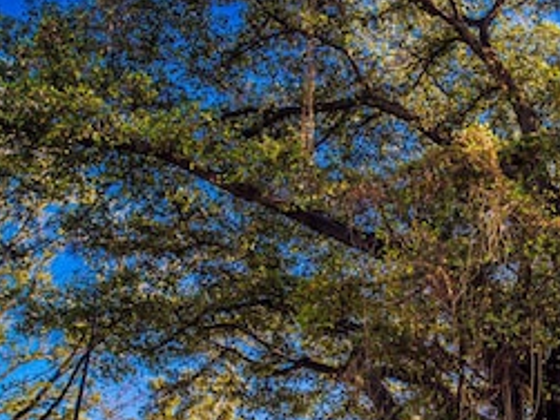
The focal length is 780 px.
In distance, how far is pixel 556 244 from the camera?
23.1 feet

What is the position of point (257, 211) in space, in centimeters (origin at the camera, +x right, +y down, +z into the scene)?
(-23, 3, 971)

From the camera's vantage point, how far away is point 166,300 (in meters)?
10.3

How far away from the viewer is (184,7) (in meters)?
9.83

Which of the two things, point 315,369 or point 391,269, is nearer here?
point 391,269

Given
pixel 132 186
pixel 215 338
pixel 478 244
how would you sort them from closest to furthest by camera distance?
pixel 478 244 → pixel 132 186 → pixel 215 338

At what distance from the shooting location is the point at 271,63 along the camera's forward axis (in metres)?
10.4

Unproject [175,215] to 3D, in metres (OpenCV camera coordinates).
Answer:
(-1.23, 0.09, 10.12)

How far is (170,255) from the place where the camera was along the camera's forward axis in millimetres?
10494

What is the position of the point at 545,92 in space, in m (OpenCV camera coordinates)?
(3.25, -1.46, 9.33)

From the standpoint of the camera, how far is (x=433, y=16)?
402 inches

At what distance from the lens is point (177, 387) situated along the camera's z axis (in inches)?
467

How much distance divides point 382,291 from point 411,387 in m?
1.32

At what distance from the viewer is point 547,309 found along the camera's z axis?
7169mm

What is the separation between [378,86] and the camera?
1053 cm

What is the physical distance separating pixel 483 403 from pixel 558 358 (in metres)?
1.20

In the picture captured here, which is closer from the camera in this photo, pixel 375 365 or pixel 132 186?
pixel 375 365

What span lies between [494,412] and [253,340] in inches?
155

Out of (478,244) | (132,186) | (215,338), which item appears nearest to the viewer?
(478,244)

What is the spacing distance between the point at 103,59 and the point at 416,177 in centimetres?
393

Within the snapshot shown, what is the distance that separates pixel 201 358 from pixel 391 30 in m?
5.43

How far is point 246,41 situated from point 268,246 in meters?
2.55

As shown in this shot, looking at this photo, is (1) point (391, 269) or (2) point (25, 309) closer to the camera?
(1) point (391, 269)
